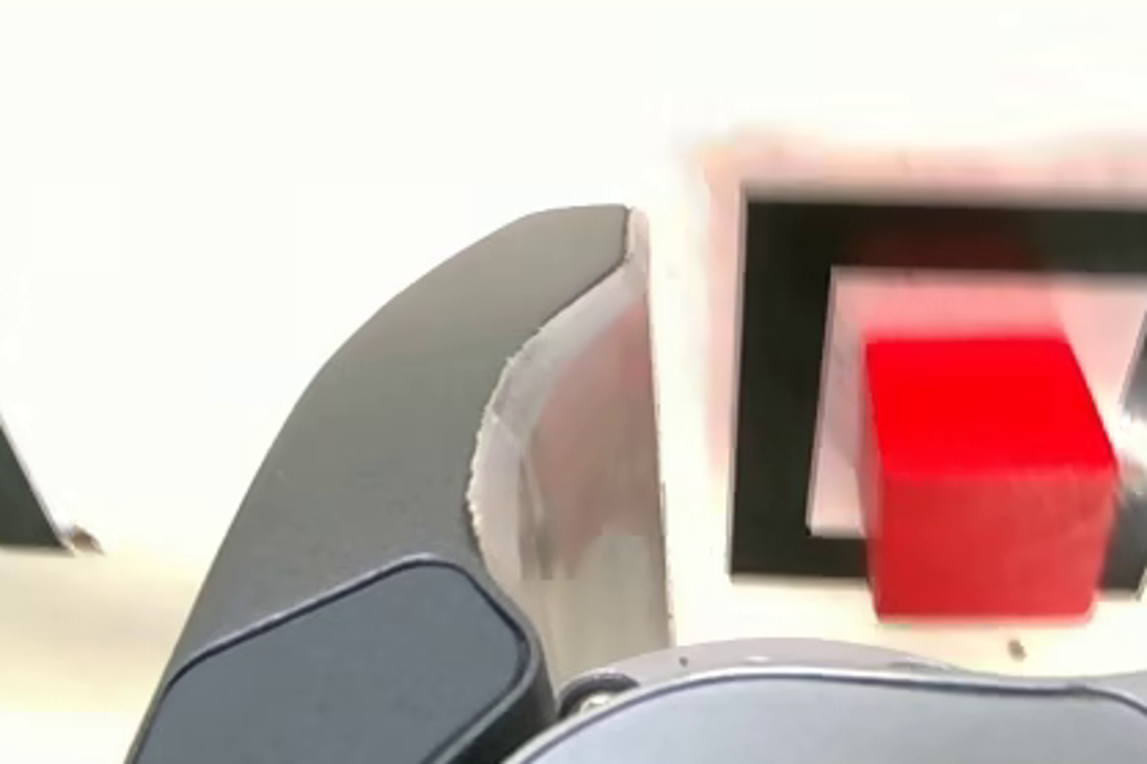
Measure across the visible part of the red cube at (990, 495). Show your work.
Real span ≈ 5.5 cm
Edges: (990, 331), (990, 616)
Span in pixels = 616 − 331 = 285 px
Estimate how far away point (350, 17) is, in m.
0.186
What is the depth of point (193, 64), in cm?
19.4
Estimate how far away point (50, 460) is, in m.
0.255
